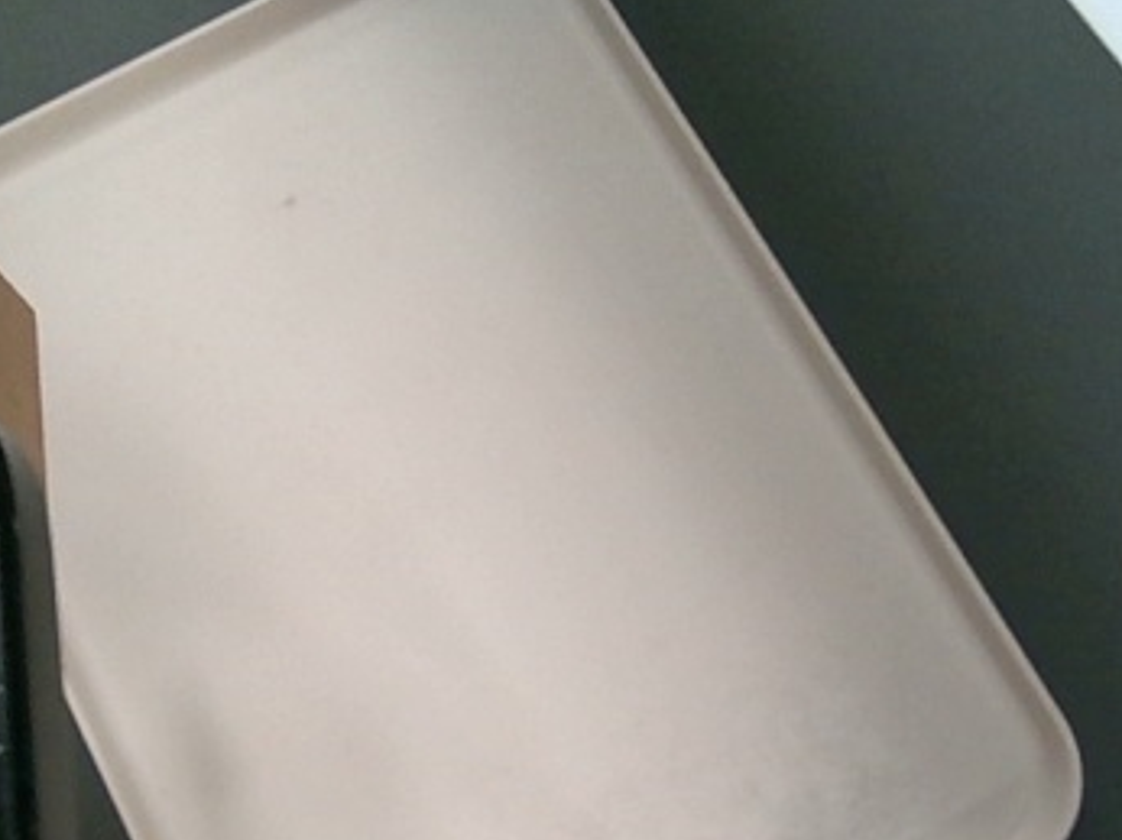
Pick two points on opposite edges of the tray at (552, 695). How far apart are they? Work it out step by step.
Real size ≈ 27.4 cm
Edge pixels: (89, 741), (815, 332)
Apparent size = √((815 - 89)² + (741 - 332)²) = 833 px
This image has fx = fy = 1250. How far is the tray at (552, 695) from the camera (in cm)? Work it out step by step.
Distance = focal length · real size / apparent size = 1250 · 27.4 / 833 = 41.1 cm
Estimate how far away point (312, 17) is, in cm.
45.0
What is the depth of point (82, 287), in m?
0.433
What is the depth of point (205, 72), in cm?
44.7
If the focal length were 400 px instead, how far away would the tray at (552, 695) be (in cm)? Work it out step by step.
Distance = focal length · real size / apparent size = 400 · 27.4 / 833 = 13.2 cm
